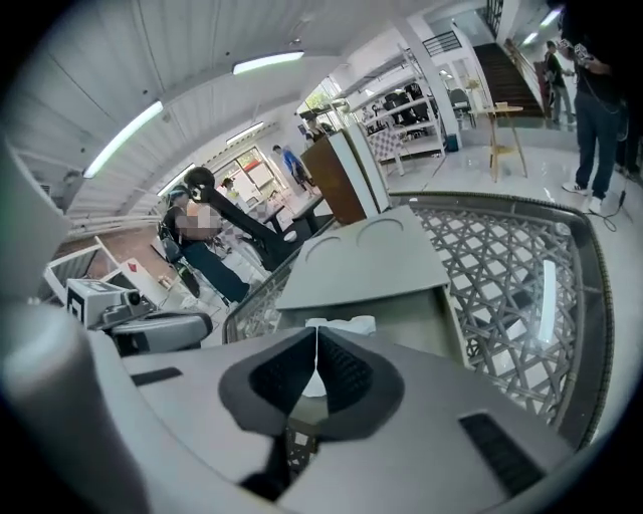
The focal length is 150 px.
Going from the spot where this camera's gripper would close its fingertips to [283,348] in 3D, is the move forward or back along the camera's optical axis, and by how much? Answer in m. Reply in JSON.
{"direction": "back", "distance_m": 0.033}

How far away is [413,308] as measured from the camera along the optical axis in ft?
0.551

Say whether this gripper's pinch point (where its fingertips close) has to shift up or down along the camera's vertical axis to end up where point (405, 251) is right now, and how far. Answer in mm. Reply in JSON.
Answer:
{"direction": "up", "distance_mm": 56}

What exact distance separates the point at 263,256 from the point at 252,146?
5.055 meters

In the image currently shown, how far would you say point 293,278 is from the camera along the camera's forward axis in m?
0.276

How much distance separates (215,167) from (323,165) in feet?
17.950

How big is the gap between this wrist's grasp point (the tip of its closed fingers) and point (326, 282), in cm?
12.2

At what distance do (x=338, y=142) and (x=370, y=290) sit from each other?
27.9cm

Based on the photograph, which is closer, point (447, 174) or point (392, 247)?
point (392, 247)

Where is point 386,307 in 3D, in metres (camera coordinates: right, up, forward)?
(0.090, -0.073, 0.189)

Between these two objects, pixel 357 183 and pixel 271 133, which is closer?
pixel 357 183

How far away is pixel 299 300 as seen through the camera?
22.6cm

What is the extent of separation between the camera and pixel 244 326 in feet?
1.097

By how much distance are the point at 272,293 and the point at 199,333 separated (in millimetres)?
271

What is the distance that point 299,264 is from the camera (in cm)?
30.0

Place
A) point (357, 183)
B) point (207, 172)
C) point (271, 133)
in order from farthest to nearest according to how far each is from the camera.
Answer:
point (271, 133) → point (207, 172) → point (357, 183)

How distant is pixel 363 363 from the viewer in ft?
0.207

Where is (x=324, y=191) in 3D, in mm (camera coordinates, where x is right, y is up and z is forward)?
(13, 176, 406)

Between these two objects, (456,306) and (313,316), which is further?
(313,316)

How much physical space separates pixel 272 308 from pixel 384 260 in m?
0.275

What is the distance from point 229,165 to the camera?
13.335ft

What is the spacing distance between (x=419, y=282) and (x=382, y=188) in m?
0.282

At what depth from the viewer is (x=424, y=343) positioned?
135 mm

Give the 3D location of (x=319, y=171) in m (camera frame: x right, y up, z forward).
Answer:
(0.001, 0.204, 0.347)

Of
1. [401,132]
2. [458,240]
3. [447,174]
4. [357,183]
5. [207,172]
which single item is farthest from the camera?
[401,132]

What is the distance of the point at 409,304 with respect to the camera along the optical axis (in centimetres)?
17.4

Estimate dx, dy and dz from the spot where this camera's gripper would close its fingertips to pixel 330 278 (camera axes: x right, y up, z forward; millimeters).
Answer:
(23, 16, 122)
